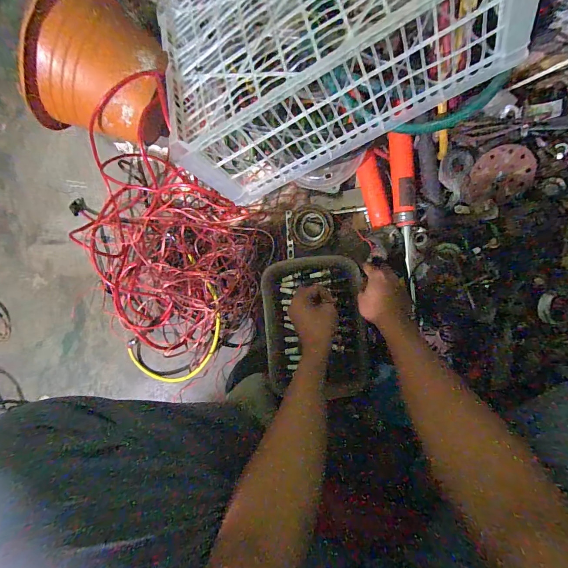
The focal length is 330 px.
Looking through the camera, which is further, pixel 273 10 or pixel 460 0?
pixel 273 10

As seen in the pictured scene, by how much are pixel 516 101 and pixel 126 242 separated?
69.5 cm

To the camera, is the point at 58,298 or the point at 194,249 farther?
the point at 58,298

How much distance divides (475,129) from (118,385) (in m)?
0.785

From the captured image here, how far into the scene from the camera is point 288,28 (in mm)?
383

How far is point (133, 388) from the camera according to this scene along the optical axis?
673mm

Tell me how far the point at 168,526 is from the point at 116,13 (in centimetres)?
73.8

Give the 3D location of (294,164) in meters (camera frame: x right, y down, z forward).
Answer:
(0.015, -0.174, 0.478)

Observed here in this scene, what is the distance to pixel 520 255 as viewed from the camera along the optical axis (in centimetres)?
51.1

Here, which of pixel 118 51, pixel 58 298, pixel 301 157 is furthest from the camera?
pixel 58 298

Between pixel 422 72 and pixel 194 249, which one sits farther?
pixel 194 249

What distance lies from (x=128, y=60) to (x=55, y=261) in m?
0.419

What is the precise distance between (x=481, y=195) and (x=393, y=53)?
26.9 centimetres

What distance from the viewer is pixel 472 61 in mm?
377

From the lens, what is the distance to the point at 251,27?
0.413 meters

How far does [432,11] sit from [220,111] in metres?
0.248

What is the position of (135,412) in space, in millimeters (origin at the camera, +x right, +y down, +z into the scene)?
(-164, 142, 363)

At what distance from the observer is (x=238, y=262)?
60.9cm

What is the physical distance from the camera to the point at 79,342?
68.7 cm

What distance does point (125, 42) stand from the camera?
55.5 centimetres

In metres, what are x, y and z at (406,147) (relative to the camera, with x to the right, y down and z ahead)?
(0.203, -0.226, 0.543)

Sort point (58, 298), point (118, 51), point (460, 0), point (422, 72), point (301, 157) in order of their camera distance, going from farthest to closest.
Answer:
point (58, 298) > point (118, 51) > point (301, 157) > point (422, 72) > point (460, 0)

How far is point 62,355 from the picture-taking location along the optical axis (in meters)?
0.689
